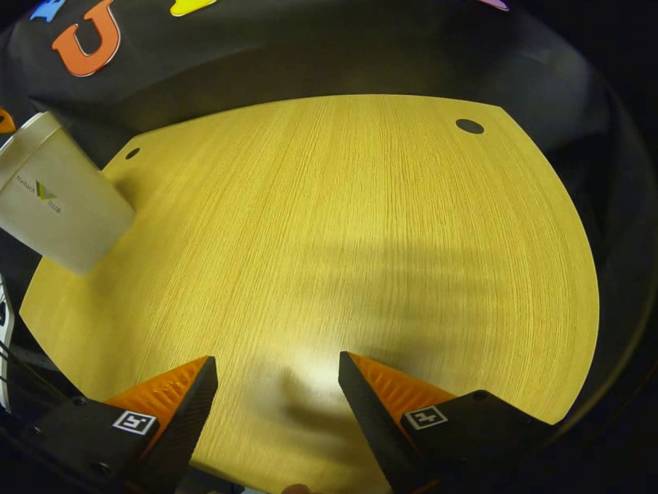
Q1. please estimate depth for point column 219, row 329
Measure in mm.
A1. Roughly 219mm.

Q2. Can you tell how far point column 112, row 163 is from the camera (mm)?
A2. Roughly 501mm.

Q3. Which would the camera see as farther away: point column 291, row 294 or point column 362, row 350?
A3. Point column 291, row 294.

